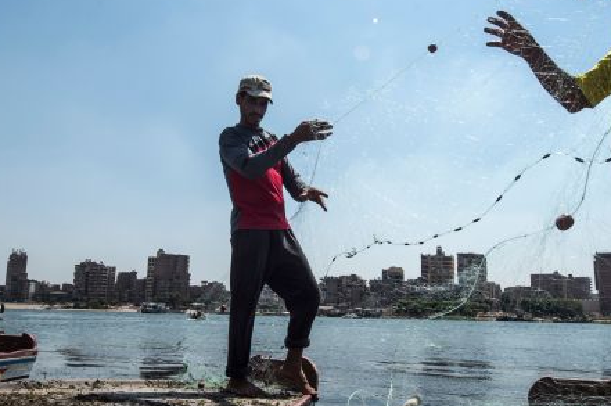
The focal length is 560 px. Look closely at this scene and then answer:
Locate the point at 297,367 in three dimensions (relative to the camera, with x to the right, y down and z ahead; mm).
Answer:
(-89, 1673, 5569)

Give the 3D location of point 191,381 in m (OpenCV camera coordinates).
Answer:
(-1.39, 2.19, 6.69)

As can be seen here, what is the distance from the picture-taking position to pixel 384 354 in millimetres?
22194

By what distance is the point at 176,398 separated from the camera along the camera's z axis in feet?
15.7

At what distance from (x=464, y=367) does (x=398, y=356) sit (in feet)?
14.7

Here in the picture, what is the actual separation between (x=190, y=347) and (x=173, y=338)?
663 centimetres

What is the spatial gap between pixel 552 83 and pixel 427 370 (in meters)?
13.5

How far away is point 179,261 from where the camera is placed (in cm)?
6853

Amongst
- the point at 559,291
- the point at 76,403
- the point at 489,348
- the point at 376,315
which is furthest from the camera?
the point at 489,348

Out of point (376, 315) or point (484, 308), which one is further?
point (376, 315)

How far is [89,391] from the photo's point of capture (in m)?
4.88

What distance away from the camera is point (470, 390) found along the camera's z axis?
12.4m

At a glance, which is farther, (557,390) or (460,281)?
(460,281)

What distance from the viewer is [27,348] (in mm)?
9800

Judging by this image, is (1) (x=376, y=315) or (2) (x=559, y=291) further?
(1) (x=376, y=315)

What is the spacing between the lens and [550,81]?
4.25 m

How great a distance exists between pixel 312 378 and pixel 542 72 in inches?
153

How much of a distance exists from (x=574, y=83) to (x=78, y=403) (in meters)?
4.40

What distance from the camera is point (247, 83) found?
5.24 meters

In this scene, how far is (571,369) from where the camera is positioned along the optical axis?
17.0 metres

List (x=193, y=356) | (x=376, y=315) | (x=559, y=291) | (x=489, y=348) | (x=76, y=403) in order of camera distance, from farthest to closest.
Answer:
(x=489, y=348), (x=193, y=356), (x=376, y=315), (x=559, y=291), (x=76, y=403)

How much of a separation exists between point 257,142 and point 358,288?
4.16 meters

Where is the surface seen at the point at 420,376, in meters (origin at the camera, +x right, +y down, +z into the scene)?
(3.04, 4.65, 14.79)
